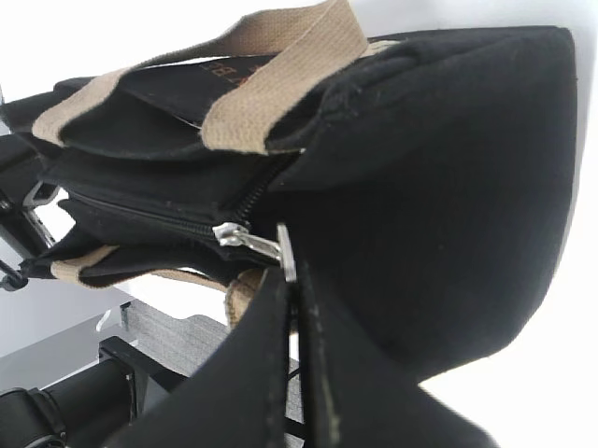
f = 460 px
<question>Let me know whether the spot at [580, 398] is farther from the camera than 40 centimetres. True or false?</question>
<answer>False.</answer>
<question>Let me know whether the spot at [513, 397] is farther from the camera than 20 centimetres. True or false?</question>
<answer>True.</answer>
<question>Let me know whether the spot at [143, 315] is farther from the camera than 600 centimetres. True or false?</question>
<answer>False.</answer>
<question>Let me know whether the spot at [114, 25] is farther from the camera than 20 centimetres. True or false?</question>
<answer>True.</answer>
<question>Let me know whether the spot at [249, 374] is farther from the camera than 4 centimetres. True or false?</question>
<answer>True.</answer>
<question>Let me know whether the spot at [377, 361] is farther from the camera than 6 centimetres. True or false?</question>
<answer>True.</answer>
